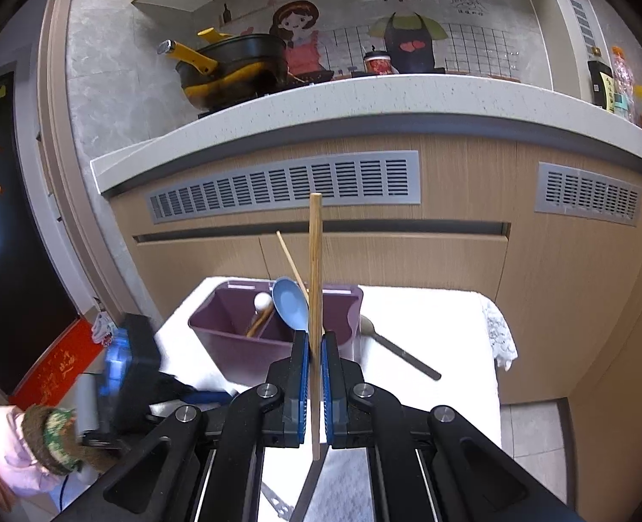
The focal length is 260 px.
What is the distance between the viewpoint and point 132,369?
0.127m

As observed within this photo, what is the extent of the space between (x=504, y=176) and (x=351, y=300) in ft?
0.934

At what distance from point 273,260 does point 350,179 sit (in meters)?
0.219

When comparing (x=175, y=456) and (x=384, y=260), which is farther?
(x=384, y=260)

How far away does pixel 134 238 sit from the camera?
2.033ft

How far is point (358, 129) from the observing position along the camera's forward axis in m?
0.336

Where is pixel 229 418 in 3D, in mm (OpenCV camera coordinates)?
(-25, 44, 61)

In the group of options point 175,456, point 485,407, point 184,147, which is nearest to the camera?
point 175,456

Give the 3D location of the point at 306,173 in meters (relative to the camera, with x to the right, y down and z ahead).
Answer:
(-0.023, -0.136, 0.392)

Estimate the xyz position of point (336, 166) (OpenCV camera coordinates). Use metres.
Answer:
(0.024, -0.141, 0.373)

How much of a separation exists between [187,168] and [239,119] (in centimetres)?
17.4

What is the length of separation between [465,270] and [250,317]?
1.124 ft

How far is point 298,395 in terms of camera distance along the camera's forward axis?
75 millimetres

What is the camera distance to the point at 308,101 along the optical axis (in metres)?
0.311

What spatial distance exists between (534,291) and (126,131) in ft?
3.677

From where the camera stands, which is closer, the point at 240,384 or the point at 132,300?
the point at 240,384

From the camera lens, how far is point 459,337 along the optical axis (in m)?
0.316

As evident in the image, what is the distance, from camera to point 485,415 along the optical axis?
0.688 ft

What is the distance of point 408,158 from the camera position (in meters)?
0.336

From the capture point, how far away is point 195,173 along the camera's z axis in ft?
1.474

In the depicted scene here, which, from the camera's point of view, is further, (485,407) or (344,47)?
(344,47)

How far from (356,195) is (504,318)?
0.362 meters

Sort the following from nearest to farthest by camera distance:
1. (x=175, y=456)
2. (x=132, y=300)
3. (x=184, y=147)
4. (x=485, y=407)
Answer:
(x=175, y=456) < (x=485, y=407) < (x=184, y=147) < (x=132, y=300)
